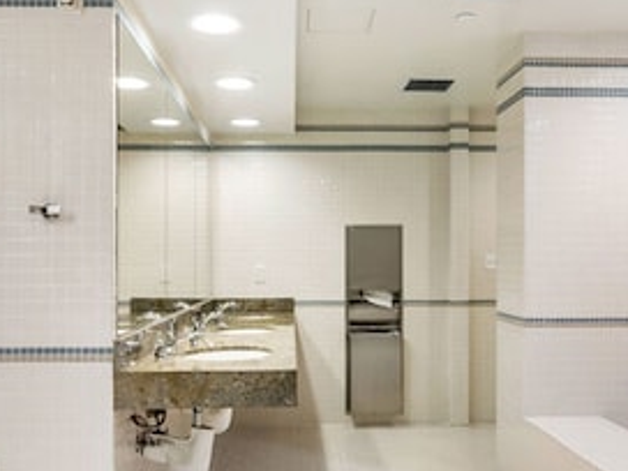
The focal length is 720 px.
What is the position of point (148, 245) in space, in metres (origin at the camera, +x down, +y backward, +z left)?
(0.05, -3.52, 0.81)

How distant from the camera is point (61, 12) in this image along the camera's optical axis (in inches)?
103

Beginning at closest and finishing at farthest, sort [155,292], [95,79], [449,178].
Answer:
[95,79]
[155,292]
[449,178]

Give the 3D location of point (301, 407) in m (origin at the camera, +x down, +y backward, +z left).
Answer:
(1.40, -5.81, 0.11)

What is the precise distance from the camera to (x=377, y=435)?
5494mm

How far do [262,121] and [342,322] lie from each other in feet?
5.73

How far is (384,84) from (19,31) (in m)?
3.04

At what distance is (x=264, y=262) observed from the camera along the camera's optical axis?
5.85 m

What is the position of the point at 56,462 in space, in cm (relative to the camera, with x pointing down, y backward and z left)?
(81, -253, 92)

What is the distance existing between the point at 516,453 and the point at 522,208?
1404mm

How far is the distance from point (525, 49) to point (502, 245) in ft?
3.80

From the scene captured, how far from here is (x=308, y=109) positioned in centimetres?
590

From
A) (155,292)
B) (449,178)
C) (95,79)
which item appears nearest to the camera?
(95,79)

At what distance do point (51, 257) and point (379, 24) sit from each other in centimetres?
220

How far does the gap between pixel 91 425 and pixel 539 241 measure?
2.63 m

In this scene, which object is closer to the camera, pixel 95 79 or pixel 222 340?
pixel 95 79

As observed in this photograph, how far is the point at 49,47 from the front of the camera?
2602 mm

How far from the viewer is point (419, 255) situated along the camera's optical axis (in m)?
5.94

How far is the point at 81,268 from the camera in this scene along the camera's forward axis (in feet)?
8.42

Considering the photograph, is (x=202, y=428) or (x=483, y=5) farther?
(x=483, y=5)

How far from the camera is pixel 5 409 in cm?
253

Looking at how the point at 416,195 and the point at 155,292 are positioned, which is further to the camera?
the point at 416,195

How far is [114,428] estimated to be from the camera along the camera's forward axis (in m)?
2.55
